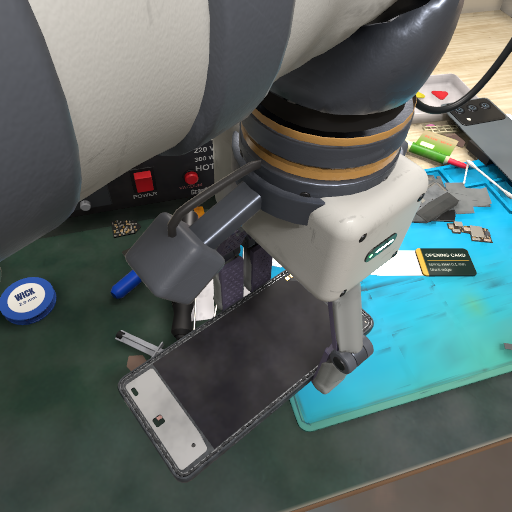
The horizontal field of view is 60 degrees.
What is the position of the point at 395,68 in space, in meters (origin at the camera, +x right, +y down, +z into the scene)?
(0.038, -0.051, 0.121)

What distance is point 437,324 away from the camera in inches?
15.31

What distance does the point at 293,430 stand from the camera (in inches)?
12.94

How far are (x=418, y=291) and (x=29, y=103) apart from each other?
1.345ft

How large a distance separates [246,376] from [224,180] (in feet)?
0.53

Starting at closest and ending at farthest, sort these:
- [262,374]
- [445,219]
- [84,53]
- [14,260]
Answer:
[84,53] → [262,374] → [14,260] → [445,219]

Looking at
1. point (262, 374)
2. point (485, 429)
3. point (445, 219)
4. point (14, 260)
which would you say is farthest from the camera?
point (445, 219)

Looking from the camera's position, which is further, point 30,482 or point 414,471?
point 414,471

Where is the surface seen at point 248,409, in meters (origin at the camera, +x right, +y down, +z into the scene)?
(-0.004, 0.092, 0.266)

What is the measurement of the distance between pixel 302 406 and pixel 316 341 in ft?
0.23

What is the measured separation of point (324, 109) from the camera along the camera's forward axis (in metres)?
0.13

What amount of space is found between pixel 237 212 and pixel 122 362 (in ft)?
0.78

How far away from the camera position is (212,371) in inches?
11.03

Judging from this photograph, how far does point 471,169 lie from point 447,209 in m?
0.09

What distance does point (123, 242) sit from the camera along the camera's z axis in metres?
0.43

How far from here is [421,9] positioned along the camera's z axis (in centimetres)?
11.3

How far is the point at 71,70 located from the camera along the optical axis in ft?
0.14

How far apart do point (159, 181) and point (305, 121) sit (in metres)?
0.32

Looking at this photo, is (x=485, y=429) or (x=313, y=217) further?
(x=485, y=429)

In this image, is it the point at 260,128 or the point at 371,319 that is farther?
the point at 371,319

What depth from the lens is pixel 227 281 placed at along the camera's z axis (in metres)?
0.29

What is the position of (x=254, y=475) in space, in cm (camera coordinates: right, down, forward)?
(-0.1, 15.2, 30.8)

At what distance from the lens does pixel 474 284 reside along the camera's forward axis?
418 mm
